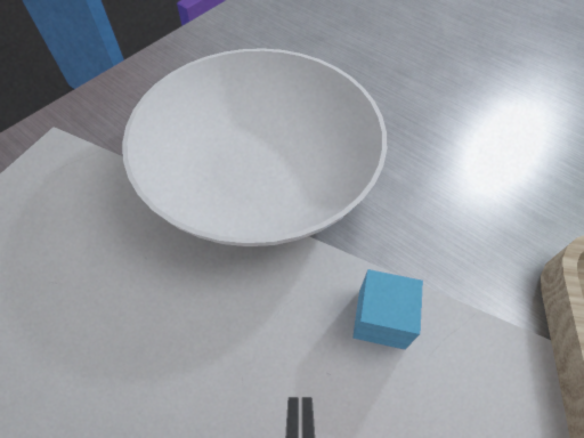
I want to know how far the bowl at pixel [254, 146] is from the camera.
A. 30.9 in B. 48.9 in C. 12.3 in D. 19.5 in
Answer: C
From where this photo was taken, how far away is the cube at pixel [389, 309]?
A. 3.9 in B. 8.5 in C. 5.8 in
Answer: B
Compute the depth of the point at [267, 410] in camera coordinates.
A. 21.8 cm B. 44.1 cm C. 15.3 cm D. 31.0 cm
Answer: A
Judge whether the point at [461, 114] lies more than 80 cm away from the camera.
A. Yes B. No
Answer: B
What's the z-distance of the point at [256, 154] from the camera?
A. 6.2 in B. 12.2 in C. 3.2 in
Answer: B
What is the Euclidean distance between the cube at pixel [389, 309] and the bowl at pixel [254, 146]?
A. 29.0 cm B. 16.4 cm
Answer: B
